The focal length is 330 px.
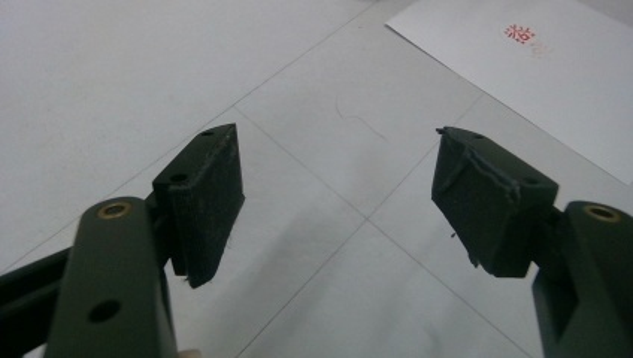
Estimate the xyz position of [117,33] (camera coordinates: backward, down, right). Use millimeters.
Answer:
(-199, -90, -124)

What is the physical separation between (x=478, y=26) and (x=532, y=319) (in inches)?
6.60

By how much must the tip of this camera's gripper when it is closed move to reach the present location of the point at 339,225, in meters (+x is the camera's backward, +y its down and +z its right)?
(-0.031, 0.025, 0.005)

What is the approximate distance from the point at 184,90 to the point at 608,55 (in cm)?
24.0

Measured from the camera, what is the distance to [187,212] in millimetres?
77

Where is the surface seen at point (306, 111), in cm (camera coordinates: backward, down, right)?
(-16.9, -3.6, -0.5)

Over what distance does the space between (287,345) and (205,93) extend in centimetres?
13.2

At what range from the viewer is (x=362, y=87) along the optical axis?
17.6 centimetres

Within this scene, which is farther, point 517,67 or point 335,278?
point 517,67

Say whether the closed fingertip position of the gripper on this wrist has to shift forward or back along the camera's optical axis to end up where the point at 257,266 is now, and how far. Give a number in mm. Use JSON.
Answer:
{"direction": "forward", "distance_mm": 23}

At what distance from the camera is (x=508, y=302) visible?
0.404ft

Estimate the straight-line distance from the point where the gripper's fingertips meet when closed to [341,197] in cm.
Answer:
4.0

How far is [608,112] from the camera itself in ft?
0.54

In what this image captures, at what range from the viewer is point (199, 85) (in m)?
0.18

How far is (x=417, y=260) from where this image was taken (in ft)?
0.43

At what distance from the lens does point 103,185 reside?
14.9cm

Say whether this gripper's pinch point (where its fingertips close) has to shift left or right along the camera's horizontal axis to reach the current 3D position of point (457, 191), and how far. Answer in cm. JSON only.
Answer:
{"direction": "right", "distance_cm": 3.8}

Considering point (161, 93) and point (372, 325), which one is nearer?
point (372, 325)

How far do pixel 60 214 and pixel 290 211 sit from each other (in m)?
0.10

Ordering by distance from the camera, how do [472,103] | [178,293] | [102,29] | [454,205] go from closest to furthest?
[454,205], [178,293], [472,103], [102,29]

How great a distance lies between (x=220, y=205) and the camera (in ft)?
0.31

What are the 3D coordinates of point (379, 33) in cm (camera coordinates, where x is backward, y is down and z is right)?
(-19.6, -8.9, 3.8)

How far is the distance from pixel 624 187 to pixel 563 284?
0.394 feet

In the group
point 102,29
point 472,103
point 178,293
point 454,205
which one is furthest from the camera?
point 102,29

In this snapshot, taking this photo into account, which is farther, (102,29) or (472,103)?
(102,29)

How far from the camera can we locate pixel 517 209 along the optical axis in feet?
0.24

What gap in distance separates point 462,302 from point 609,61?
0.17 m
